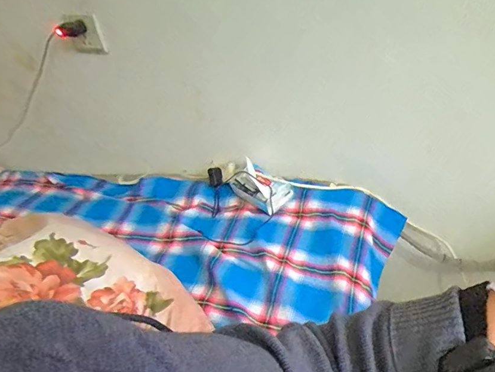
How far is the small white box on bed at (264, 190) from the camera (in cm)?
101.3
